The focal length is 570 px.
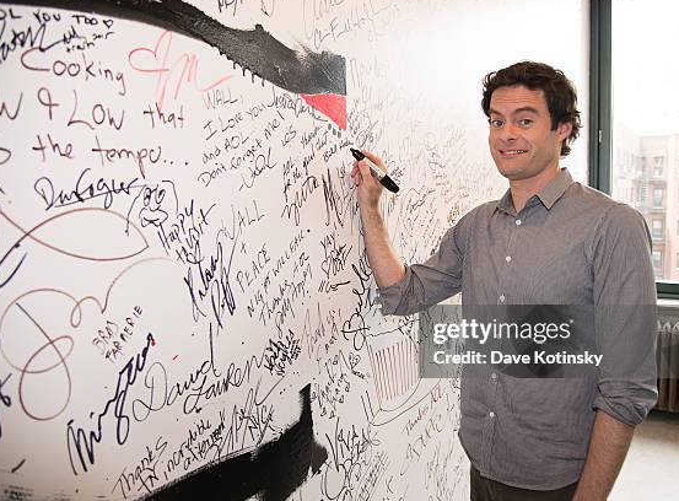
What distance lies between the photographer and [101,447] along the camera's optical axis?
739 millimetres

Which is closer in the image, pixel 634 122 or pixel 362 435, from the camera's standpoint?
pixel 362 435

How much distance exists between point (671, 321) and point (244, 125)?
3109 mm

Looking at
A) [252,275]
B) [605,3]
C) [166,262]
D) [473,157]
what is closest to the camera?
[166,262]

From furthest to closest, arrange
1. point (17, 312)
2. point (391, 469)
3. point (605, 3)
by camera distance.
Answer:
point (605, 3) → point (391, 469) → point (17, 312)

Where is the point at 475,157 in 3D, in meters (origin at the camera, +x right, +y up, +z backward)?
(0.45, 0.31, -1.88)

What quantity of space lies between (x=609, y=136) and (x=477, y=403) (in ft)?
9.55

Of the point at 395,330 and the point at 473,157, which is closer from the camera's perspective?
the point at 395,330

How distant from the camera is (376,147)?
4.30ft

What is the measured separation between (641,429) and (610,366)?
102 inches

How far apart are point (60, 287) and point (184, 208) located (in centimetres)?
21

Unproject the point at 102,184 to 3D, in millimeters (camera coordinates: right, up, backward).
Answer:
(-297, 82, -724)

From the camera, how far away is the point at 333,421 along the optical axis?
118 cm

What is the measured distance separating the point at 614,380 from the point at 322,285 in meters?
0.59

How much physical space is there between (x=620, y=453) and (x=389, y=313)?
21.3 inches

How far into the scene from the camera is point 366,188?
122cm

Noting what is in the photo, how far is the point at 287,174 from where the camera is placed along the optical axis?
1.03 metres

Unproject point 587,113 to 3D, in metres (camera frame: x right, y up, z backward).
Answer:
(1.55, 0.86, -3.56)

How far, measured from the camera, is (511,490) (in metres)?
1.19

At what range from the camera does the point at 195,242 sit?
85 cm

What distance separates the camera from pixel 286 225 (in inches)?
40.7

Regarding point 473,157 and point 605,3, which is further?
point 605,3

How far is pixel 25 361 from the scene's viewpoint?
66 cm
